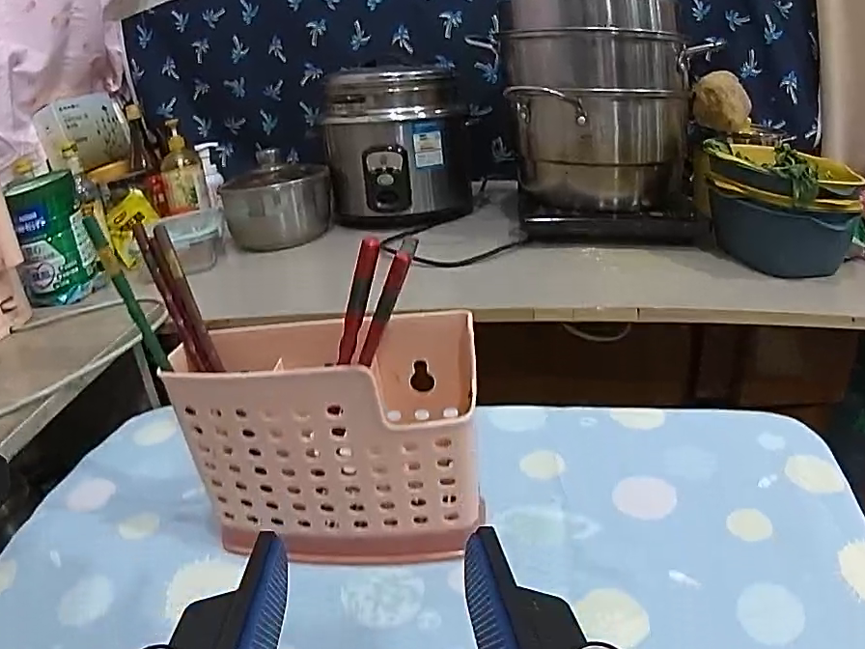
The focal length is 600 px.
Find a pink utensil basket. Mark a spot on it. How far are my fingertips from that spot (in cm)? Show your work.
Where the fingertips would meet: pixel (381, 566), depth ≈ 12.9 cm
Pink utensil basket: pixel (352, 461), depth ≈ 34.8 cm
Forward = object depth - fingertip depth = 34.8 - 12.9 = 21.9 cm
Right of the fingertips ≈ -1.5 cm
Down from the fingertips ≈ -0.2 cm
Distance = sqrt(forward^2 + right^2 + down^2) = sqrt(21.9^2 + (-1.5)^2 + (-0.2)^2) = 22.0 cm
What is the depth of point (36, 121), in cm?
96.0
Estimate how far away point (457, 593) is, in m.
0.352
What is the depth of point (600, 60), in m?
0.644
